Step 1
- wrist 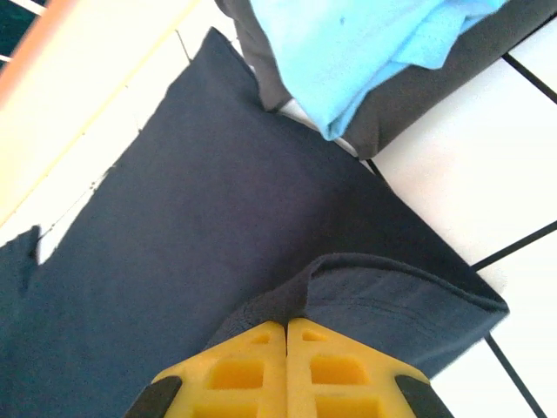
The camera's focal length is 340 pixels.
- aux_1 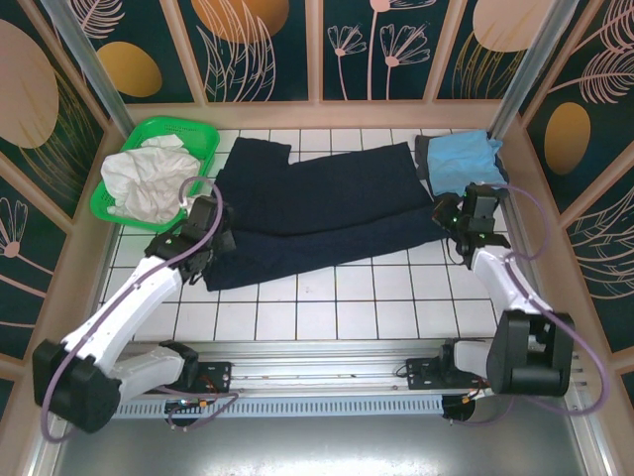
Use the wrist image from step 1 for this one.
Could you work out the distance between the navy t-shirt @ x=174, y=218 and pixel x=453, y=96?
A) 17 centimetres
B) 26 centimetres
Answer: B) 26 centimetres
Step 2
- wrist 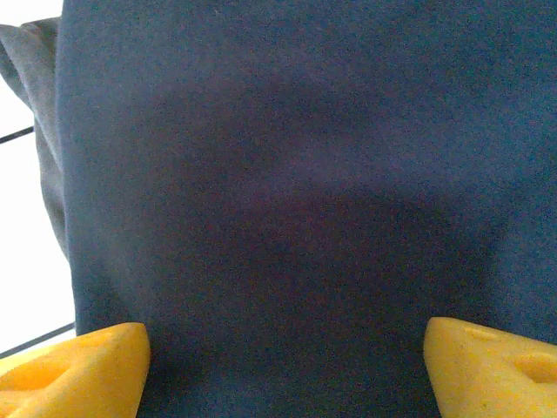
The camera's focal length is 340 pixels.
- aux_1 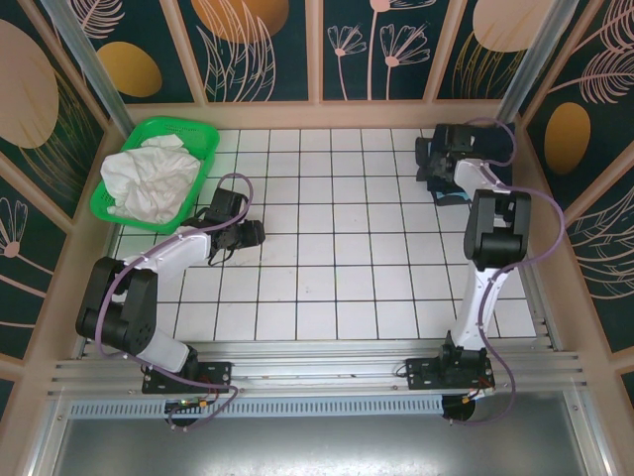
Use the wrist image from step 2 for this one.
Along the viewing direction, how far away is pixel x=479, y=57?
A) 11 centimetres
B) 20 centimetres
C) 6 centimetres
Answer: A) 11 centimetres
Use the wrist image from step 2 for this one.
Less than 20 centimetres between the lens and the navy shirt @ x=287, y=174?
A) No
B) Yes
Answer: B) Yes
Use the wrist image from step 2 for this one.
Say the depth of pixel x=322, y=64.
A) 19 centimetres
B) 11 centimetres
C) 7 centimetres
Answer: B) 11 centimetres
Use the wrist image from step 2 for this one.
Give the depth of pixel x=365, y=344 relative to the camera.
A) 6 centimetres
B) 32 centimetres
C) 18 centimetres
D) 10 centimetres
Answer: D) 10 centimetres
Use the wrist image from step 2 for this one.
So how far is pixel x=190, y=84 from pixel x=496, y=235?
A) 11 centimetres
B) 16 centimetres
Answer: A) 11 centimetres
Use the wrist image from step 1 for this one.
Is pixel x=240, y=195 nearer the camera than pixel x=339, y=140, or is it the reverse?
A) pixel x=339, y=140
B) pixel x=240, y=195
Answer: A) pixel x=339, y=140
